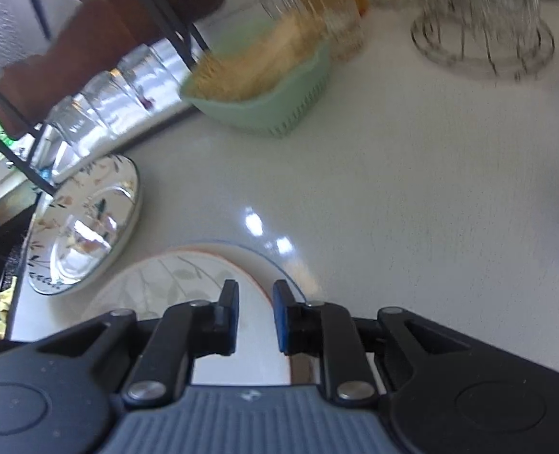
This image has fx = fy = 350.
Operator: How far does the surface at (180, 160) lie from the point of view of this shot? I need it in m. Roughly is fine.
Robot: The depth is 0.38 m.
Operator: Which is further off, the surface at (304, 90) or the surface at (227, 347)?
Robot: Looks like the surface at (304, 90).
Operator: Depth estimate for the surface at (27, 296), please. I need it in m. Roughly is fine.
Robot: The surface at (27, 296) sits about 0.36 m away.
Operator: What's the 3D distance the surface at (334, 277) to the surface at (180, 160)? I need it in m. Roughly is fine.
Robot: approx 0.23 m
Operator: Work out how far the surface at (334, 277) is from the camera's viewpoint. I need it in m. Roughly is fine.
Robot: Approximately 0.24 m.
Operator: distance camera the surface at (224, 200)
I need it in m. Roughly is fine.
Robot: That's 0.32 m.
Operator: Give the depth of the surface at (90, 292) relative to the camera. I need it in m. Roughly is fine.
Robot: Roughly 0.32 m.
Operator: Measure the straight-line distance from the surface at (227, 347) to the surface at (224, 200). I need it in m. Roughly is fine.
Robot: My estimate is 0.24 m.
